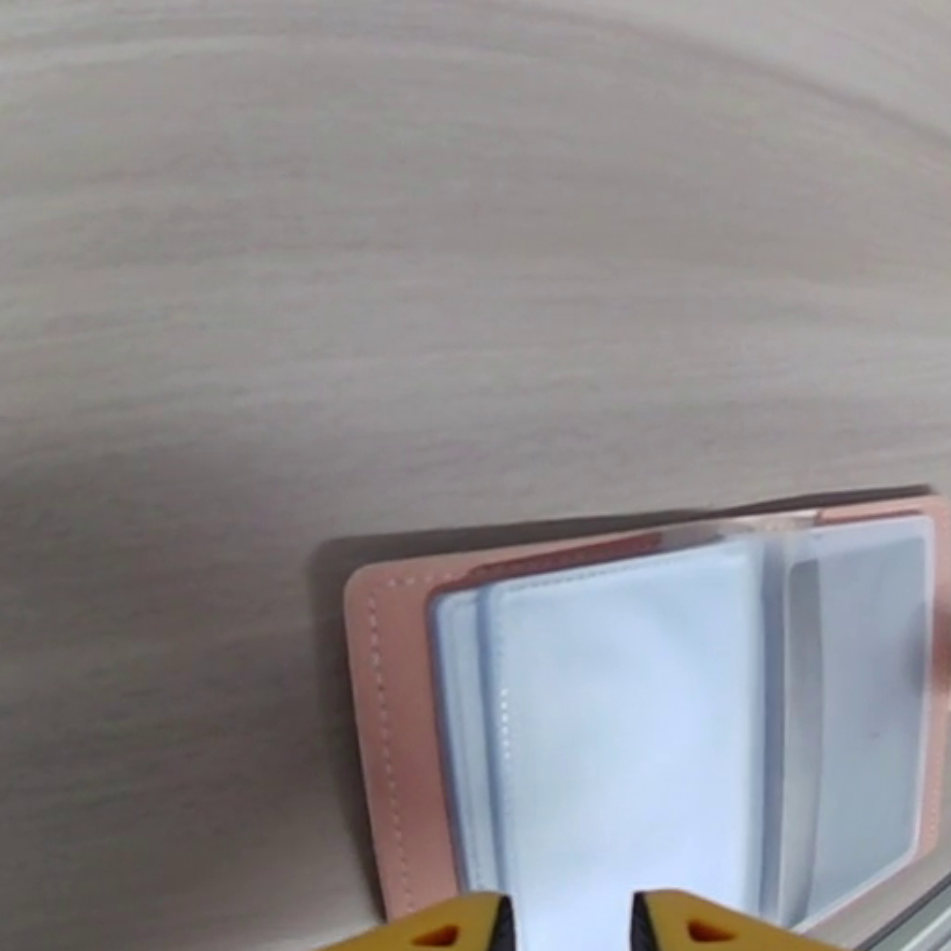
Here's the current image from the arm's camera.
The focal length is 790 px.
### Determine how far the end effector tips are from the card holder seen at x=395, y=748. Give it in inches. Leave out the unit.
1.7

